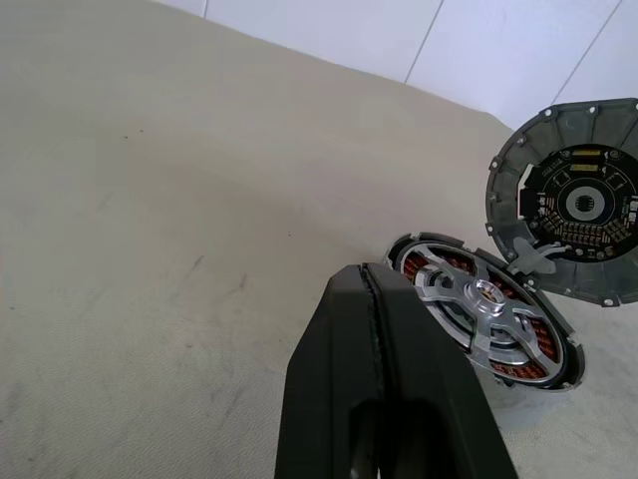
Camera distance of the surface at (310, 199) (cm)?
About 25.7 cm.
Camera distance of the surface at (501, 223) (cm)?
About 19.9 cm.
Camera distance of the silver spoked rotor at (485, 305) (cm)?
About 17.7 cm.
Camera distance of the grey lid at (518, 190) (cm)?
About 19.0 cm.
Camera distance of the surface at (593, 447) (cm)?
About 17.2 cm.
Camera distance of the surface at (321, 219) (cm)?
About 24.2 cm.
